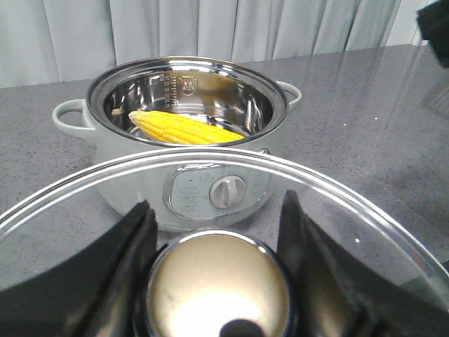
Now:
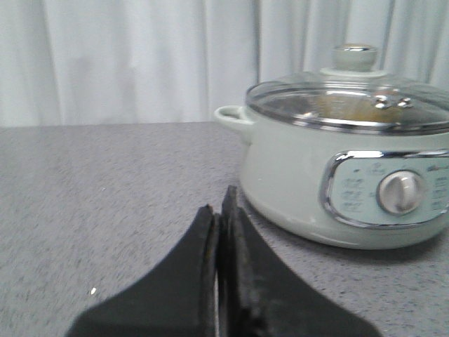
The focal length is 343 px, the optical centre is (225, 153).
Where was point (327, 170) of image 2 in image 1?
[167, 182]
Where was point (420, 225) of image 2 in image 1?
[245, 209]
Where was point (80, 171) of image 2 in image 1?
out of view
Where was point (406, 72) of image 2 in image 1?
[256, 22]
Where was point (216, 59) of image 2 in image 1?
[56, 12]
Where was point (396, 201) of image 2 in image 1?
[223, 200]
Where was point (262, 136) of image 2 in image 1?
[104, 146]
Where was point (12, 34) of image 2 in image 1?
out of view
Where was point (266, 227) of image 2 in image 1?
hidden
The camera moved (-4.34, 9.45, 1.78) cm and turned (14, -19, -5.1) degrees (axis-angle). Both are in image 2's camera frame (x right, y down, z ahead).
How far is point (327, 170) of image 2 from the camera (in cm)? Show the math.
Same point in image 1: (167, 182)
Lens distortion: small
Without the rotation = (167, 182) rotated by (-14, 19, 5.1) degrees = (276, 270)
Parallax in y = 270 - 170 = 100 px
Pixels from centre = 270 - 153 = 117 px
Depth = (focal length * move down - pixels from centre * move ahead) / parallax = (343 * 9.45 - 117 * 1.78) / 100 = (3241.35 - 208.26) / 100 = 3033.09 / 100 = 30.3 cm
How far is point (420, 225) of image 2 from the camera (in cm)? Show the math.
Same point in image 1: (245, 209)
Lens distortion: small
Without the rotation = (245, 209) rotated by (-14, 19, 5.1) degrees = (363, 317)
Parallax in y = 317 - 225 = 92 px
Pixels from centre = 317 - 153 = 164 px
Depth = (focal length * move down - pixels from centre * move ahead) / parallax = (343 * 9.45 - 164 * 1.78) / 92 = (3241.35 - 291.92) / 92 = 2949.43 / 92 = 32.1 cm
